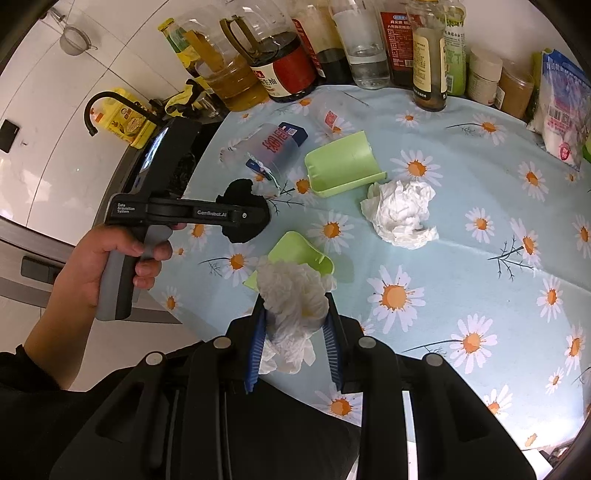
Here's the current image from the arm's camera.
Roughly how far is point x=262, y=78 from point x=248, y=129 in the actual scene, in inches? Reply in plain English.
Around 4.0 in.
How far apart, point to point, are point x=245, y=119 and point x=459, y=311, in inches? Reply in plain English.
~18.3 in
What's the depth to point x=202, y=284, in inches? Reply in plain English.
Looks like 12.6 in.
Point x=188, y=96 is how far from point x=202, y=284, in inches? Reply in plain English.
roughly 19.9 in
Which has the larger depth value, point x=262, y=78 or point x=188, y=96? Reply in plain English.
Point x=188, y=96.
Point x=459, y=311 is how far from the camera, in inches? Reply in plain English.
7.1 in.
